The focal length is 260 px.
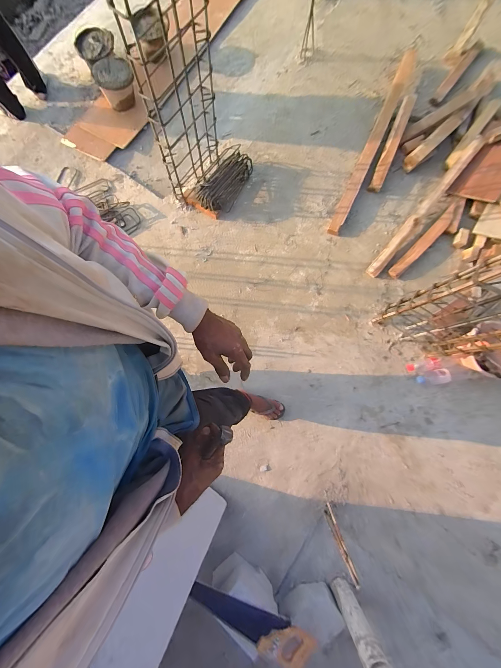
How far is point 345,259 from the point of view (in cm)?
150.5

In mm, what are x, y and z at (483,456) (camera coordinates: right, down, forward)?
(1136, 596, 1386)

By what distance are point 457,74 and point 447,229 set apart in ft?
3.974

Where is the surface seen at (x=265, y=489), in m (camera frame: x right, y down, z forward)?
(0.060, 0.740, 1.275)

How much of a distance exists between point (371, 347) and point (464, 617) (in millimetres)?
1218

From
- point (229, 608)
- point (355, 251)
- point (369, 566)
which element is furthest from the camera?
point (355, 251)

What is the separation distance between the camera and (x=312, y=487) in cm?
127.2

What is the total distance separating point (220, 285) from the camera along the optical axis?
1.431 meters

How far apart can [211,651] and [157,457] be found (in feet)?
4.464

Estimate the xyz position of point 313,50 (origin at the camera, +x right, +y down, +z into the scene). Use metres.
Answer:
(0.436, -2.036, 1.813)

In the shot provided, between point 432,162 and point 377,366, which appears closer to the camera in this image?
point 377,366

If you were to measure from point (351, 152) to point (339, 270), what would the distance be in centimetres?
81.6

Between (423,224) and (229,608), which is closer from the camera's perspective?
(229,608)

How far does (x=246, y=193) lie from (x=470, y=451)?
1.808 meters

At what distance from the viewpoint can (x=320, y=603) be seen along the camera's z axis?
3.791 feet

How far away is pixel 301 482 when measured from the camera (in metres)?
1.279

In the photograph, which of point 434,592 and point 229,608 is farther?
point 434,592

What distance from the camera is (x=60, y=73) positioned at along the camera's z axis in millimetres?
1701

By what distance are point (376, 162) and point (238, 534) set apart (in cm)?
213.7

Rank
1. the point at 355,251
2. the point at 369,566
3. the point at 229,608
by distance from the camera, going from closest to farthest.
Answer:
the point at 229,608 → the point at 369,566 → the point at 355,251

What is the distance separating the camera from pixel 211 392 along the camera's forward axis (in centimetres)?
104.3

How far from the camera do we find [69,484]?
187 mm

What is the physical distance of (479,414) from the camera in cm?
141.9
